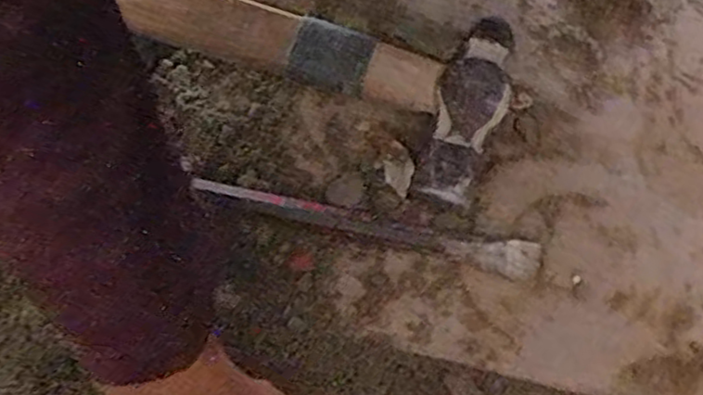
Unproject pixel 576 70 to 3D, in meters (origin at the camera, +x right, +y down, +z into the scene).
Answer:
(0.136, -0.076, 0.431)

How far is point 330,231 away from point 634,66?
0.695 feet

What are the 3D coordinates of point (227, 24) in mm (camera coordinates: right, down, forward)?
(-68, -95, 394)

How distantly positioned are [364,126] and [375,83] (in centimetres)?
3.0

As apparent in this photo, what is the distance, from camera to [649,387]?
379mm

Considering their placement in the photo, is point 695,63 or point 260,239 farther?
point 695,63

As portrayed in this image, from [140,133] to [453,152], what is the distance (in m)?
0.17

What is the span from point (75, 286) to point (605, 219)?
0.969 feet

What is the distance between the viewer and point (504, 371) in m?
0.38

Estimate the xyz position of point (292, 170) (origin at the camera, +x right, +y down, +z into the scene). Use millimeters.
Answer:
(-34, -16, 407)

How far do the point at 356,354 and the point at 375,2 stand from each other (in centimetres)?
21.8

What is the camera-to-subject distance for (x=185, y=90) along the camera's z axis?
417 mm

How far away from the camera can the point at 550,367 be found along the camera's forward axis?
15.02 inches

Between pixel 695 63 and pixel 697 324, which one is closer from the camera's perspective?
pixel 697 324

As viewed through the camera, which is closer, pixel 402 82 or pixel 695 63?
pixel 402 82

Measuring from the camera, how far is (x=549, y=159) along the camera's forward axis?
1.365 feet

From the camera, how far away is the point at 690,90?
0.43 meters

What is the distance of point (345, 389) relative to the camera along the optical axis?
14.96 inches

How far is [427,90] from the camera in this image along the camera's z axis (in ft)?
1.29

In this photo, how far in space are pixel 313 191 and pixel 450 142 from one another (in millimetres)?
82

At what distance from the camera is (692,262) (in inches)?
15.69
